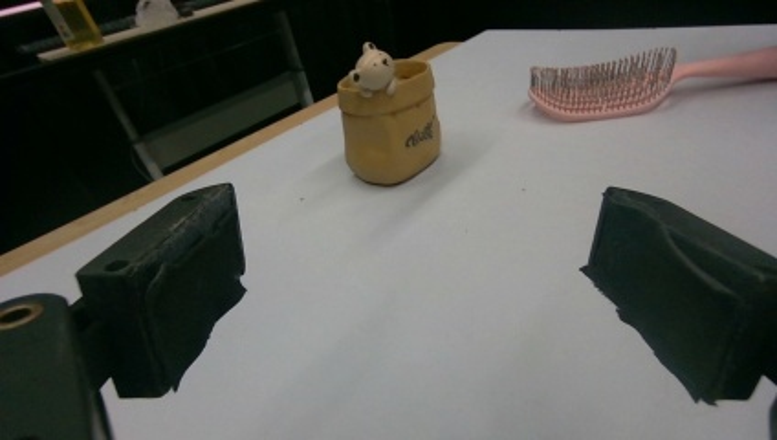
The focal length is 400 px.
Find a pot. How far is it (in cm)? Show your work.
Pixel: (389, 125)
Edge pixels: (380, 50), (397, 183)
Size in pixels = √((397 − 380)² + (183 − 50)²) = 134 px
True size ≈ 9.9 cm
Depth = focal length × true size / size in pixels = 400 × 9.9 / 134 = 29.6 cm
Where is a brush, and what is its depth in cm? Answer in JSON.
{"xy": [605, 83], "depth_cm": 36.6}
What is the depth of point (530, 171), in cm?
30.8
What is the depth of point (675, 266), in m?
0.070
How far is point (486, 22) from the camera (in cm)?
141.8
